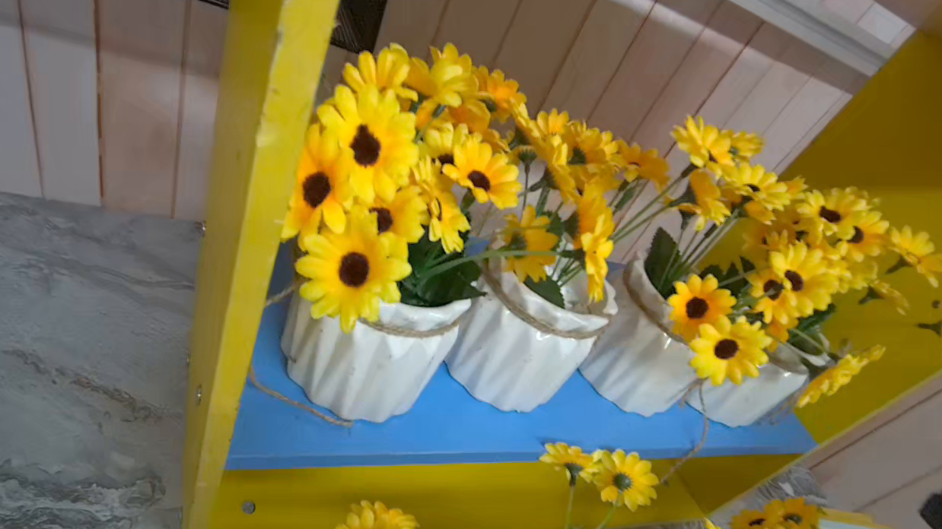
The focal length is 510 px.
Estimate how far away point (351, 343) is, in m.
0.242
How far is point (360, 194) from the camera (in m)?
0.180
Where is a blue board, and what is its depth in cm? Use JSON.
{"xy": [451, 429], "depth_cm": 30.1}
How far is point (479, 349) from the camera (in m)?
0.305
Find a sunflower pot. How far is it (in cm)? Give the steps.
Position in the image: (361, 372)
Opposite edges: (286, 357), (442, 361)
Span in pixels = √((442 − 286)² + (361 − 357)²) = 156 px
Actual span ≈ 8.2 cm
Depth = focal length × actual span / span in pixels = 510 × 8.2 / 156 = 26.8 cm
